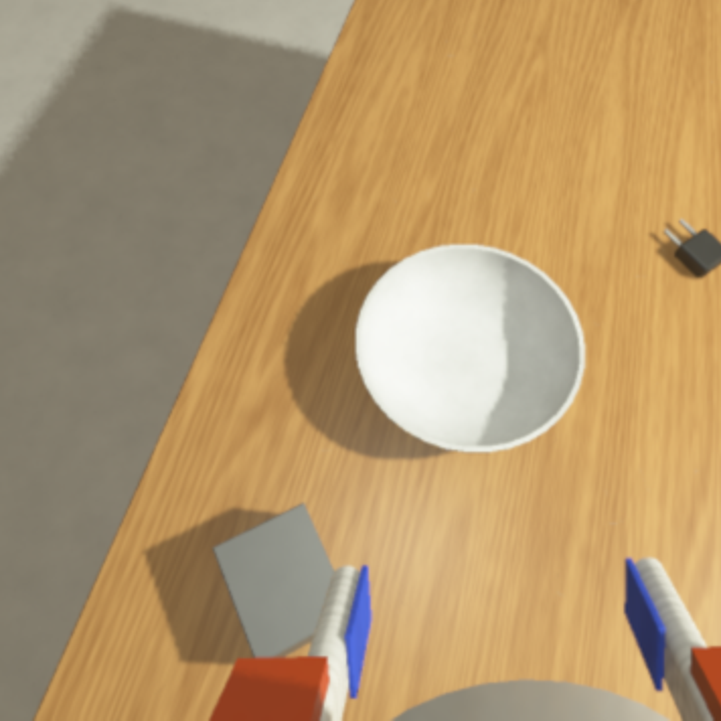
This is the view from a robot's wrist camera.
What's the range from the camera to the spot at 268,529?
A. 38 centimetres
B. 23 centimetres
A. 38 centimetres
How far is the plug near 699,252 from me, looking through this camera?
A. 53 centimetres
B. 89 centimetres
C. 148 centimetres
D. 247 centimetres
A. 53 centimetres
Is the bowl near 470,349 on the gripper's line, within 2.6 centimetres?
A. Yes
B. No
A. Yes
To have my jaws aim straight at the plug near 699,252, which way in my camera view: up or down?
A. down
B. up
B. up
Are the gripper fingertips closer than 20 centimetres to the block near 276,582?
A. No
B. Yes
A. No
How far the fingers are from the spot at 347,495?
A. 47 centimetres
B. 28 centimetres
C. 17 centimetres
B. 28 centimetres
